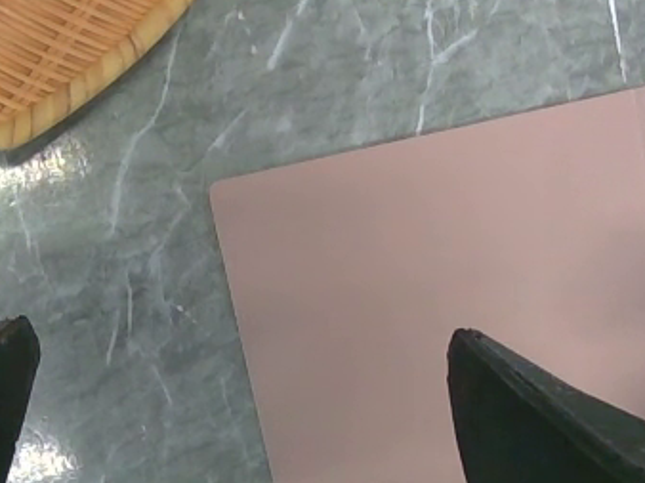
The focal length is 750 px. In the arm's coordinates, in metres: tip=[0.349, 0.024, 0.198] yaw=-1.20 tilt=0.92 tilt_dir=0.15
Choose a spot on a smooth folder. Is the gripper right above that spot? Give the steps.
Smooth folder: pixel (556, 230)
Going straight down, the gripper lands at: (138, 296)
Error right in the picture ≈ 0.214 m
Error up in the picture ≈ 0.034 m
Picture right, in the arm's axes = (cos(yaw), sin(yaw)) = (cos(-1.20), sin(-1.20)) = (0.362, -0.932)
Picture up, in the arm's axes = (-sin(yaw), cos(yaw)) = (0.932, 0.362)
Move = error right × picture right + error up × picture up = 0.214 × (0.362, -0.932) + 0.034 × (0.932, 0.362) = (0.109, -0.187) m
New position = tip + move = (0.349, 0.024) + (0.109, -0.187) = (0.458, -0.163) m
Distance to move = √(0.109² + (-0.187)²) = 0.216 m
Lined up (within 0.02 m)? 0.216 ≥ 0.02, so no
